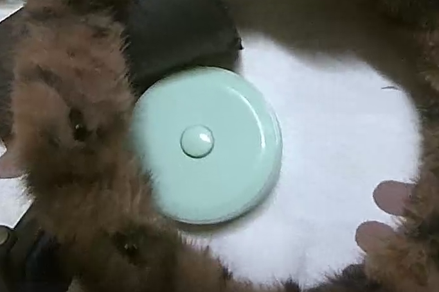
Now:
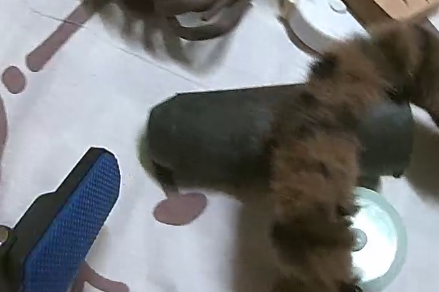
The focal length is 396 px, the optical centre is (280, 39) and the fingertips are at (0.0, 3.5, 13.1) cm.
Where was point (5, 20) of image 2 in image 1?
out of view
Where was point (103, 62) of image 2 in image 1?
out of view
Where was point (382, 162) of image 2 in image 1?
[196, 36]
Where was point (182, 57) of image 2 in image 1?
out of view
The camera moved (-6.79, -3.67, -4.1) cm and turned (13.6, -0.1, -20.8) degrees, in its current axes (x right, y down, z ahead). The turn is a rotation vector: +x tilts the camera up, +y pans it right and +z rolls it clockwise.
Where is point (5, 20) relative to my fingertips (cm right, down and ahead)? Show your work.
Match in image 1: out of view, so can't triangulate
Depth by eye ≈ 16.8 cm
Right of the camera ≈ -14.2 cm
Down from the camera ≈ -1.0 cm
Offset = (right, down, depth) - fingertips = (-14.2, -1.0, 16.8) - (0.0, 3.5, 13.1) = (-14.2, -4.5, 3.7) cm
Between the fingers? no
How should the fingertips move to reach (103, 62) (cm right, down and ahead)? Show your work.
Match in image 1: out of view, so can't triangulate
Depth by eye ≈ 17.4 cm
Right of the camera ≈ -8.4 cm
Down from the camera ≈ 1.1 cm
Offset = (right, down, depth) - fingertips = (-8.4, 1.1, 17.4) - (0.0, 3.5, 13.1) = (-8.4, -2.4, 4.3) cm
Between the fingers? no
